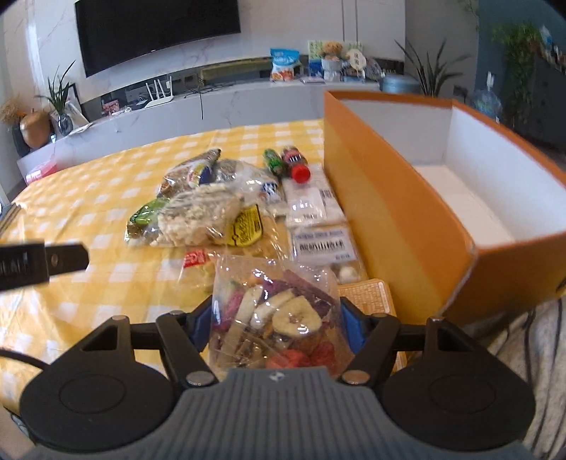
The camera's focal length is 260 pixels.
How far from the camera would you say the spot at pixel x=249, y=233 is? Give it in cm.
Around 22.2 centimeters
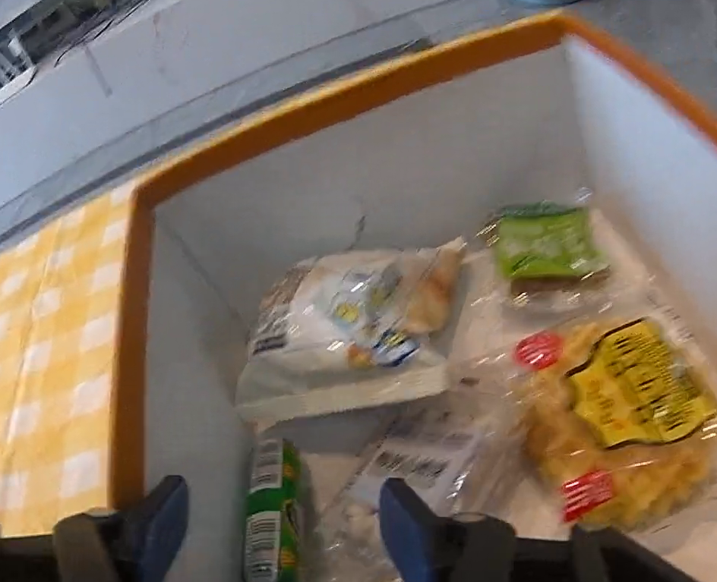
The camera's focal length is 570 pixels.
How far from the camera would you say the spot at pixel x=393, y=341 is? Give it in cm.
Around 20.2 centimeters
